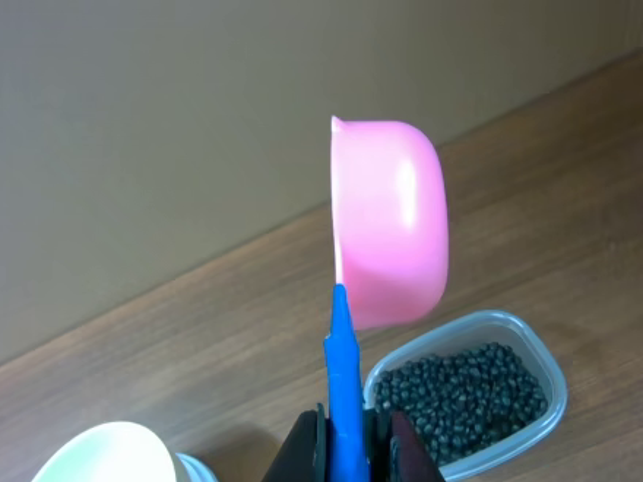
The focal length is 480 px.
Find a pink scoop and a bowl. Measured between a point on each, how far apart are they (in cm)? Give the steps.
Pink scoop: pixel (386, 177), depth ~ 13.3 cm
Bowl: pixel (487, 326), depth ~ 42.9 cm
Offset across the image ~ 13.7 cm
Depth offset = 42.9 - 13.3 = 29.6 cm
Straight-line distance = sqrt(offset across the image**2 + depth offset**2) = sqrt(13.7**2 + 29.6**2) = 32.6 cm
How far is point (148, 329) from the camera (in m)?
0.634
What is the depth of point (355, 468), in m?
0.076
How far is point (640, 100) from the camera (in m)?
0.612
